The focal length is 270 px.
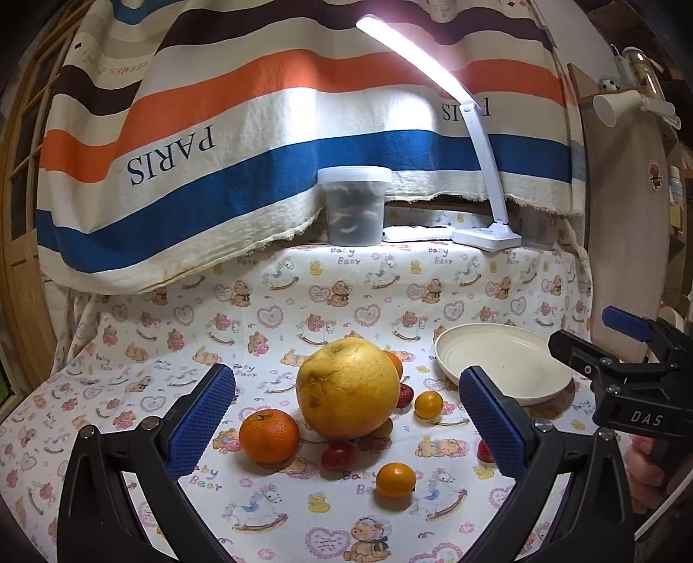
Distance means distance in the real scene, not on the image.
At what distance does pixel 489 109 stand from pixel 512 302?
32.0 cm

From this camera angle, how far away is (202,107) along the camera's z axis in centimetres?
23.8

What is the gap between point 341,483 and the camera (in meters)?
0.162

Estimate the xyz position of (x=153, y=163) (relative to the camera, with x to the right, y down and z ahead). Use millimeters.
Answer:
(-234, -154, 234)

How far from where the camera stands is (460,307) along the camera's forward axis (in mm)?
371

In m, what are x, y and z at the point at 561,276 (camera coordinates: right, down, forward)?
(0.396, -0.024, 0.368)

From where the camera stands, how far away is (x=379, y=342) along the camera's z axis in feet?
1.186

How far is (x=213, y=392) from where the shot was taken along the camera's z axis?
0.283 ft

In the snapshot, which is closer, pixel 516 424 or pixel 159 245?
pixel 516 424

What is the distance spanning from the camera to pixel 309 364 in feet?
0.665

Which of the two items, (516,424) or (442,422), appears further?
(442,422)

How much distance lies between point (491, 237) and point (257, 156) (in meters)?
0.332

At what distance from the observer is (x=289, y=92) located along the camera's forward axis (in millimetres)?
253

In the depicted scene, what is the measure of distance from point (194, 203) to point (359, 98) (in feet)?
0.938

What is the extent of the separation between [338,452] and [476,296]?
0.303m

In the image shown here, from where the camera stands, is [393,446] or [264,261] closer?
[393,446]

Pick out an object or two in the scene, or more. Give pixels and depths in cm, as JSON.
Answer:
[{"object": "worktop", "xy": [130, 347], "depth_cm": 30.7}, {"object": "cream plate", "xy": [503, 360], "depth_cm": 30.5}, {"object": "mandarin", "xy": [270, 435], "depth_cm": 17.1}, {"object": "small orange fruit", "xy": [395, 480], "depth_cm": 14.3}, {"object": "large yellow pomelo", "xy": [349, 388], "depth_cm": 17.8}, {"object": "small red fruit", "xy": [338, 455], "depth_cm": 17.3}]

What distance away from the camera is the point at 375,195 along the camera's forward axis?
33.2cm
